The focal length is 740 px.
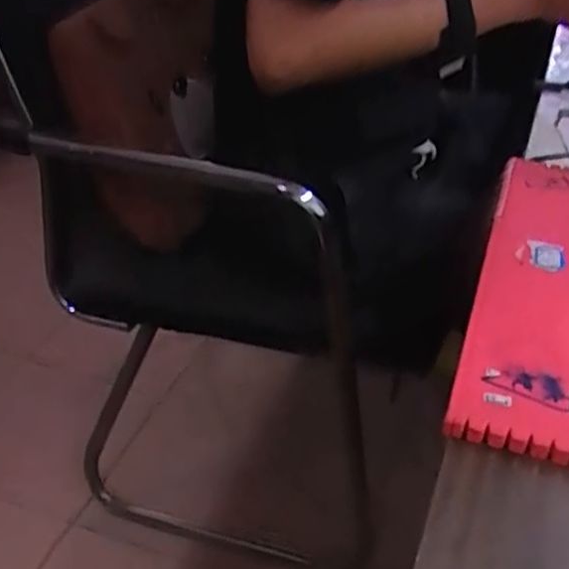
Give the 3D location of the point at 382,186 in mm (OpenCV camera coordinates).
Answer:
(109, -109, 823)

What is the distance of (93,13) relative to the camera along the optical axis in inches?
32.08

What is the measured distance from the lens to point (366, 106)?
789mm

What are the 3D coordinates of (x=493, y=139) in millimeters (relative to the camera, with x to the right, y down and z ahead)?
(244, -170, 874)

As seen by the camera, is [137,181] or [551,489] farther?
[137,181]

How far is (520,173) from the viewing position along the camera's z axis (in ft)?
2.056

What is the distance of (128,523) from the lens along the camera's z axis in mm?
1173

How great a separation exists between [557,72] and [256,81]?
387mm

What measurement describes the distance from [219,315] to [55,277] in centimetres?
21.4

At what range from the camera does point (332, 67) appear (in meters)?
0.718

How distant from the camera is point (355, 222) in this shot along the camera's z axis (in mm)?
829

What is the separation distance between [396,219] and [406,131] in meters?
0.100

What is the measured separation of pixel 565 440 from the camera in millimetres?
390

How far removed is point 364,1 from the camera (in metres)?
0.668

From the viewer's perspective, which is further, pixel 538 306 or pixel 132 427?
pixel 132 427

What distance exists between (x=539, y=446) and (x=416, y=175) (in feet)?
1.786

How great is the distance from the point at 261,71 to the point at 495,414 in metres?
0.402

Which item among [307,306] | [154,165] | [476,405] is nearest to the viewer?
[476,405]

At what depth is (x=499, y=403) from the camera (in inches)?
16.26

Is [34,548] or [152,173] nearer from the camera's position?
[152,173]

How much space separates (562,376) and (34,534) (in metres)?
1.133

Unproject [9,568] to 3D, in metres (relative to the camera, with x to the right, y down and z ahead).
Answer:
(-0.499, 0.515, 1.323)

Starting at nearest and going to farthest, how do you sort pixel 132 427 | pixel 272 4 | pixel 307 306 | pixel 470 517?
1. pixel 470 517
2. pixel 272 4
3. pixel 307 306
4. pixel 132 427
